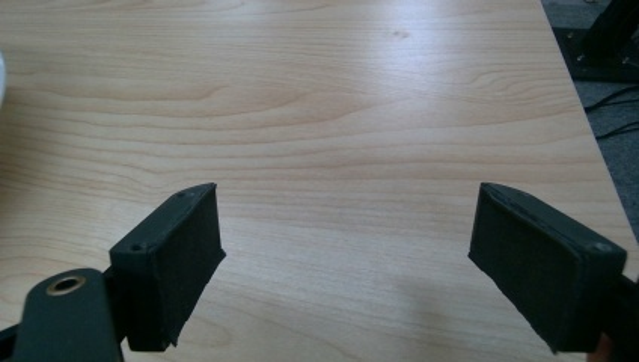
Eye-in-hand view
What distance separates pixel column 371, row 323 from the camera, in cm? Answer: 12.2
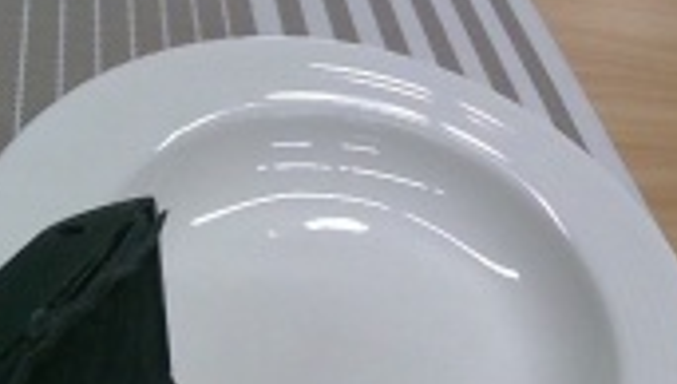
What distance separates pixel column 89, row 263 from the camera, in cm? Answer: 8.1
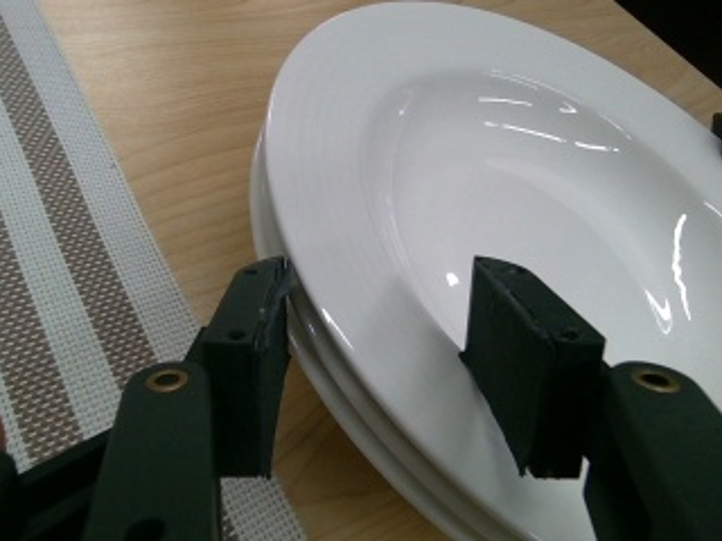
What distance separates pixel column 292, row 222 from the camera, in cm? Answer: 9.9
